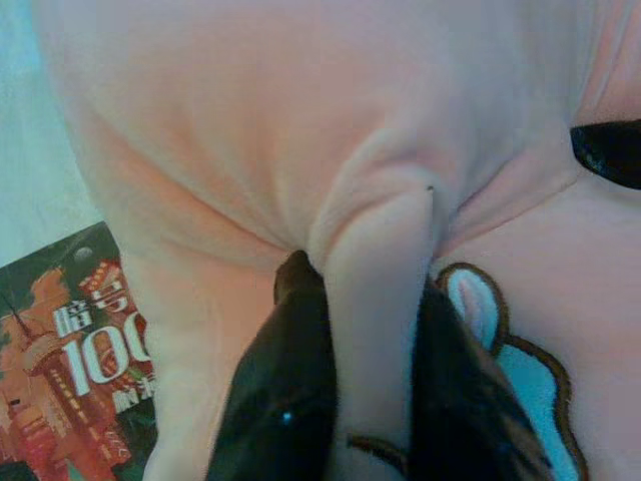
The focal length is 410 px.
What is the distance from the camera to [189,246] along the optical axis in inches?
4.19

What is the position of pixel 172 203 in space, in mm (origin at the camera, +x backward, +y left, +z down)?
(-95, 36, -9)

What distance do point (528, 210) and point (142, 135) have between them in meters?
0.09

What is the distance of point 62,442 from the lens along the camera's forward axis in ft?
0.52

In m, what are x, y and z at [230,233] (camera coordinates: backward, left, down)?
(-0.100, 0.024, -0.002)

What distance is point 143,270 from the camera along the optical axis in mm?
122

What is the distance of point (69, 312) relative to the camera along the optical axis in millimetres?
182

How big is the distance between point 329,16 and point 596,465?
0.318 feet

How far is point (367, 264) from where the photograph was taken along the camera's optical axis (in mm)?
62

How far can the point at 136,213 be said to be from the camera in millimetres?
101

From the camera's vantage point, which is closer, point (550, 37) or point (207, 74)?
point (207, 74)

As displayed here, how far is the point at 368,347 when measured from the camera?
0.06m

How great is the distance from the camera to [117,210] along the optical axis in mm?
104

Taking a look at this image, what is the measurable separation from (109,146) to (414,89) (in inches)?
2.64

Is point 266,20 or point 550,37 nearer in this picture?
point 266,20

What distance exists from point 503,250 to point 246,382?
6.6cm

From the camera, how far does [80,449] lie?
0.15 metres

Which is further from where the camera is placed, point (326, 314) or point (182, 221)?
point (182, 221)

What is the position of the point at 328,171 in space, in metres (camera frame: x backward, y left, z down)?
(-0.070, 0.000, -0.012)

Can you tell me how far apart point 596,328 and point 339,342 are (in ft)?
0.20

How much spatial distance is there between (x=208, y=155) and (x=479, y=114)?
0.180ft
